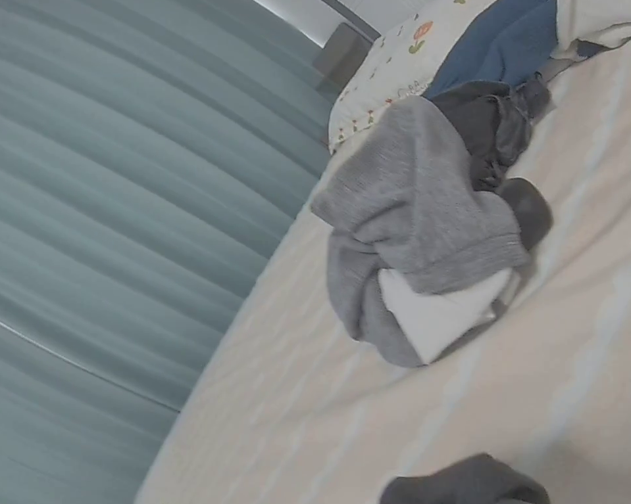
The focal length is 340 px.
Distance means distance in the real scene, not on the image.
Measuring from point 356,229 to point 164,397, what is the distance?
1.409 metres

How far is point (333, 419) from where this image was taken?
31.1cm

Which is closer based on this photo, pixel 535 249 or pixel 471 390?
pixel 471 390

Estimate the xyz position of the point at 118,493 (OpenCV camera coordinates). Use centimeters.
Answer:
(-100.3, 112.7, 125.6)

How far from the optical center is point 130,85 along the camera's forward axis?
1.248 metres

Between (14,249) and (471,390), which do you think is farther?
(14,249)

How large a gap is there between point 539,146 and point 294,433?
0.408 meters

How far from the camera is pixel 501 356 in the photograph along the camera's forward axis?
0.200 m

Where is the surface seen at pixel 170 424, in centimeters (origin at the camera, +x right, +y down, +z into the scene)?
(-67.1, 75.3, 133.6)

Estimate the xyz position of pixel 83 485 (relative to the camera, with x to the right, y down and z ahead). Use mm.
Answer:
(-1170, 1066, 1202)

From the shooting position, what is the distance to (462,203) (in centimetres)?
22.4

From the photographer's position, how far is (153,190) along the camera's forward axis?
130.1 cm

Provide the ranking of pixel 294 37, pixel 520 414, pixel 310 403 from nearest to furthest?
1. pixel 520 414
2. pixel 310 403
3. pixel 294 37

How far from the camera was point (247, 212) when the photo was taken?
1.420m

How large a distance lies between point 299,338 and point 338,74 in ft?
4.203

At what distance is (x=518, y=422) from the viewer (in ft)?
0.532

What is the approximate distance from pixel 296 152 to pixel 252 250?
0.455m

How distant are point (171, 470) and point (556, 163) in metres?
1.030

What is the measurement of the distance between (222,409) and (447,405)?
0.576m

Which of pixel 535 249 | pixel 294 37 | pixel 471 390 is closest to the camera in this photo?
pixel 471 390

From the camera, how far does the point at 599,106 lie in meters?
0.259

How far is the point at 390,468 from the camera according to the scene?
215 mm
